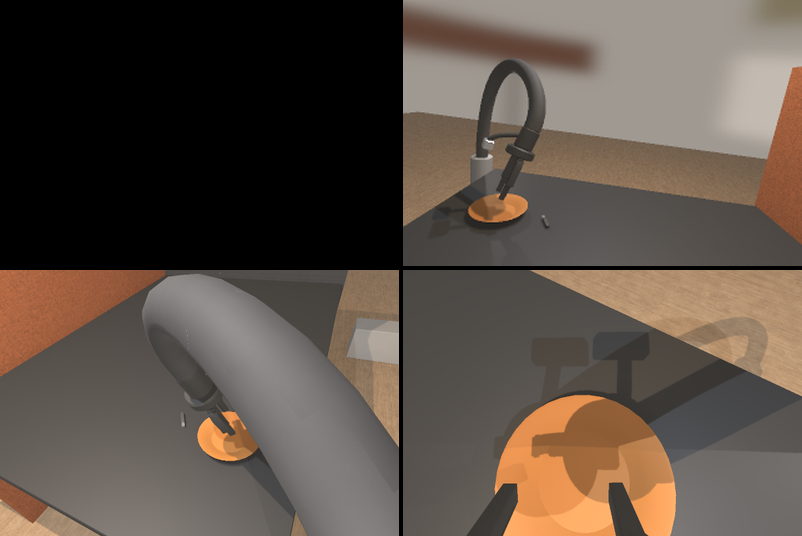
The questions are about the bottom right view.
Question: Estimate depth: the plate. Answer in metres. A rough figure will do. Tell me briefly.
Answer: Close to 0.17 m.

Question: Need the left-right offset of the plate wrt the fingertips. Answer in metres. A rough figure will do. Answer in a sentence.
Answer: It comes to 0.01 m to the right.

